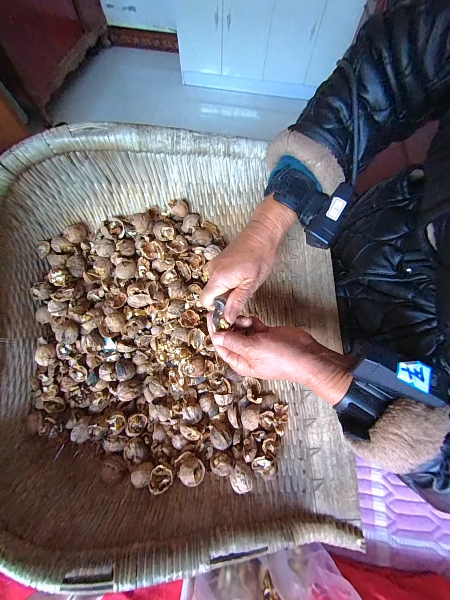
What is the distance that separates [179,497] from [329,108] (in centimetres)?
50.5

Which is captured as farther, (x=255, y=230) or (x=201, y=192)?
(x=201, y=192)

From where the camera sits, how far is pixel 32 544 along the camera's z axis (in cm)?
26.5

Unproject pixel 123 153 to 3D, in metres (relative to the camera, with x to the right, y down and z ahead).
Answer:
(-0.145, -0.211, 0.325)

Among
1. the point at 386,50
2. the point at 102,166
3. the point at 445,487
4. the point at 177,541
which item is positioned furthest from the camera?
the point at 102,166

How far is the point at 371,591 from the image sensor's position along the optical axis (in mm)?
314

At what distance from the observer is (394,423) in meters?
0.193

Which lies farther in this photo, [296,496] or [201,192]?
[201,192]

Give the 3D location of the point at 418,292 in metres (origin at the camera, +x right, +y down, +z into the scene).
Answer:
(0.205, -0.008, 0.240)

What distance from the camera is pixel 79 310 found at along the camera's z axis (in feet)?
1.239

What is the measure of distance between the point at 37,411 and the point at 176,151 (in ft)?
1.499

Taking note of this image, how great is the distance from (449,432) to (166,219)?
41.7cm

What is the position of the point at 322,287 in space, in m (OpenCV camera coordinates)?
(0.138, -0.017, 0.320)

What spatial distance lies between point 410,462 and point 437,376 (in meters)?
0.074

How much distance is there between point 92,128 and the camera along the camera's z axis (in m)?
0.302

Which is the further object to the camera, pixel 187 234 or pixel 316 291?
pixel 187 234

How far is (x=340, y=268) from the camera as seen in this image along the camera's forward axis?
1.175 ft

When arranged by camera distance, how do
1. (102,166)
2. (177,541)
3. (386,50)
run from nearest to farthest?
(386,50) → (177,541) → (102,166)

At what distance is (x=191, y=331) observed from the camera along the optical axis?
0.353 m

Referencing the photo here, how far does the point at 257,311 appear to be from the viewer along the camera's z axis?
0.357 metres

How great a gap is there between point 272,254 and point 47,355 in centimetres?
38.0

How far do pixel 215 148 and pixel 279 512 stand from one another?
1.621 feet

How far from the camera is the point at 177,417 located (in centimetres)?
36.2
